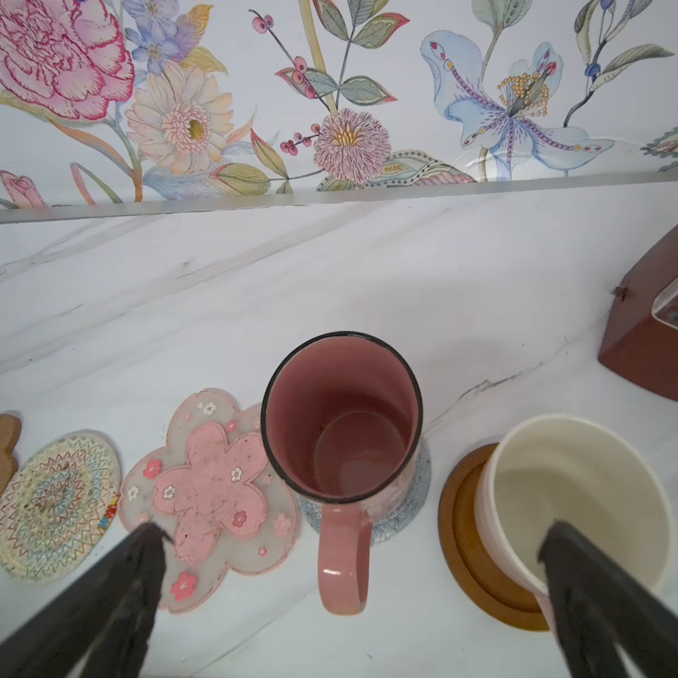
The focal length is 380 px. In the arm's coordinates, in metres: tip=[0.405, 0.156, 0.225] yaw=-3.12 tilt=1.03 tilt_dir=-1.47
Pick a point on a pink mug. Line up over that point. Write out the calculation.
Pink mug: pixel (342, 382)
Spot straight below the gripper: (379, 568)
Gap right in the image ≈ -0.019 m
Gap up in the image ≈ 0.104 m
Image right, in the arm's axes = (cos(yaw), sin(yaw)) = (cos(-3.12), sin(-3.12)) = (-1.000, -0.022)
Image up, in the arm's axes = (-sin(yaw), cos(yaw)) = (0.022, -1.000)
Move = gap right × image right + gap up × image up = -0.019 × (-1.000, -0.022) + 0.104 × (0.022, -1.000) = (0.021, -0.104) m
Target = tip + move = (0.405, 0.156) + (0.021, -0.104) = (0.426, 0.052) m
Distance to move = √(0.021² + (-0.104)²) = 0.106 m
Already lined up (within 0.02 m)? 0.106 ≥ 0.02, so no
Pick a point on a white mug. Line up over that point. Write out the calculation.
White mug: pixel (564, 468)
Spot straight below the gripper: (379, 568)
Gap right in the image ≈ 0.118 m
Gap up in the image ≈ 0.047 m
Image right, in the arm's axes = (cos(yaw), sin(yaw)) = (cos(-3.12), sin(-3.12)) = (-1.000, -0.022)
Image up, in the arm's axes = (-sin(yaw), cos(yaw)) = (0.022, -1.000)
Move = gap right × image right + gap up × image up = 0.118 × (-1.000, -0.022) + 0.047 × (0.022, -1.000) = (-0.117, -0.050) m
Target = tip + move = (0.405, 0.156) + (-0.117, -0.050) = (0.288, 0.106) m
Distance to move = √((-0.117)² + (-0.050)²) = 0.127 m
Already lined up (within 0.02 m)? 0.127 ≥ 0.02, so no
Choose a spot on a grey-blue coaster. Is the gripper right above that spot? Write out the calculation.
Grey-blue coaster: pixel (391, 525)
Spot straight below the gripper: (379, 568)
Gap right in the image ≈ 0.011 m
Gap up in the image ≈ 0.025 m
Image right, in the arm's axes = (cos(yaw), sin(yaw)) = (cos(-3.12), sin(-3.12)) = (-1.000, -0.022)
Image up, in the arm's axes = (-sin(yaw), cos(yaw)) = (0.022, -1.000)
Move = gap right × image right + gap up × image up = 0.011 × (-1.000, -0.022) + 0.025 × (0.022, -1.000) = (-0.010, -0.025) m
Target = tip + move = (0.405, 0.156) + (-0.010, -0.025) = (0.395, 0.131) m
Distance to move = √((-0.010)² + (-0.025)²) = 0.027 m
Lined up (within 0.02 m)? 0.027 ≥ 0.02, so no
